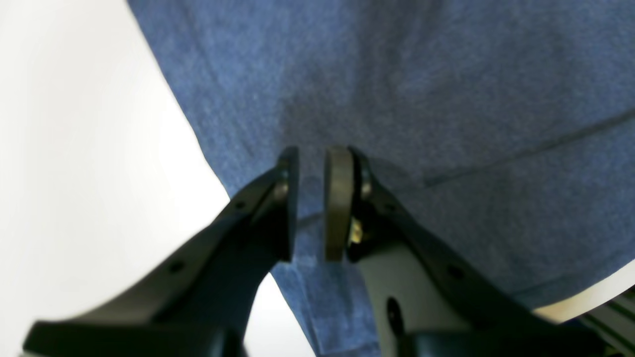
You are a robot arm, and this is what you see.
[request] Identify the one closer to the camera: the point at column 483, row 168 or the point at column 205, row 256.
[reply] The point at column 205, row 256, it seems.
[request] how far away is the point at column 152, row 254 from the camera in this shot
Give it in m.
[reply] Its depth is about 0.170 meters.
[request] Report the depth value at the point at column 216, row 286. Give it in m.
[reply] The camera is 0.067 meters from the point at column 216, row 286.
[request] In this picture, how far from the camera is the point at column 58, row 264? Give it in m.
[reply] Somewhere near 0.172 meters.
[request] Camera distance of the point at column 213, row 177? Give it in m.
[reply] That's 0.160 meters.
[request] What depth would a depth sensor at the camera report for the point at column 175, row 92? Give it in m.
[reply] I'd say 0.149 meters.
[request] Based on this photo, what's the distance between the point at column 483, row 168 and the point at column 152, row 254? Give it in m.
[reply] I get 0.209 meters.
